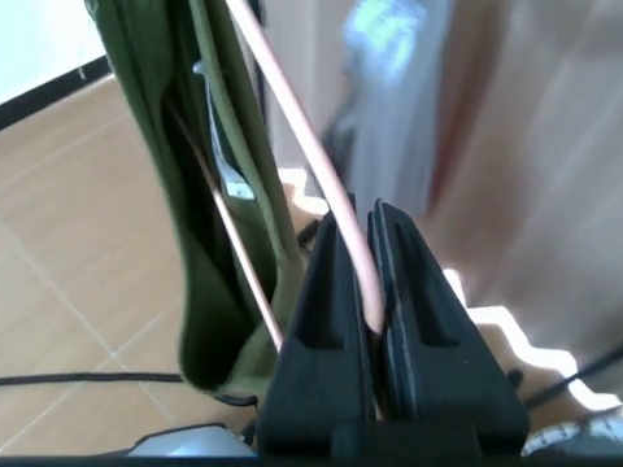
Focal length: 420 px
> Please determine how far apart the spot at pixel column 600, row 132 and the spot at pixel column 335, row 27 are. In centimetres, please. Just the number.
51.0
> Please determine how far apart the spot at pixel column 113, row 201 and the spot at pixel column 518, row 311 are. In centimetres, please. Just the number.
131.6
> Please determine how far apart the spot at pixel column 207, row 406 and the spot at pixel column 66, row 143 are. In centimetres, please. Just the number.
109.0
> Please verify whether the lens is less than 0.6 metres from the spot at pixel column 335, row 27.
No
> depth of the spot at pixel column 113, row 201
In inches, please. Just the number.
56.8
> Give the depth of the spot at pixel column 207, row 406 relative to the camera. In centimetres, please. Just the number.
111.6
